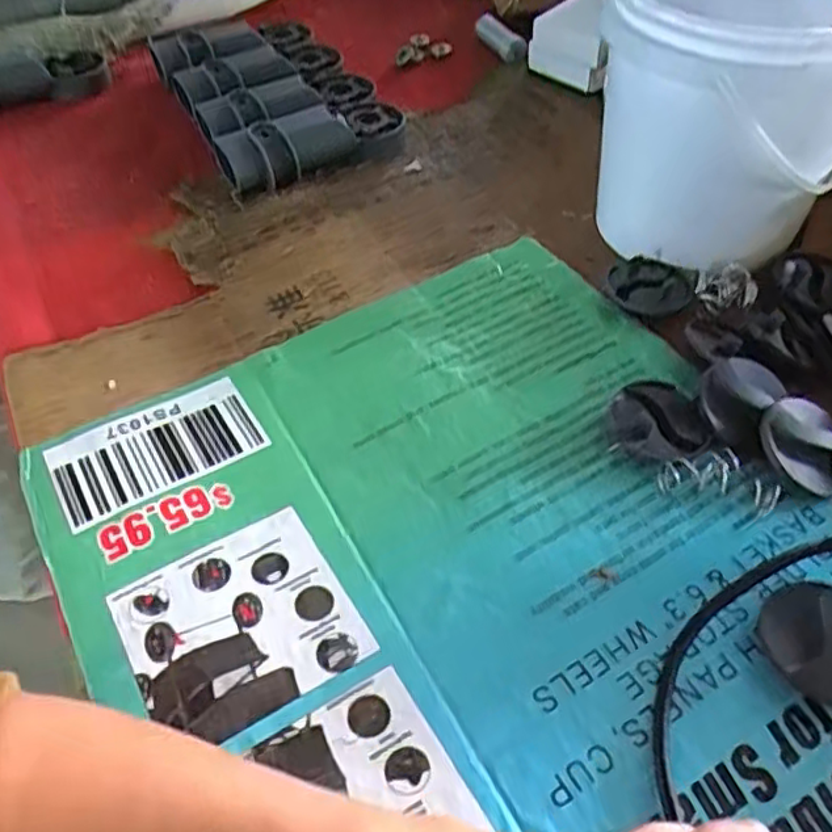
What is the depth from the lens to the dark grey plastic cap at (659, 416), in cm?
43.2
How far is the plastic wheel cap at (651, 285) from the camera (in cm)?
50.1
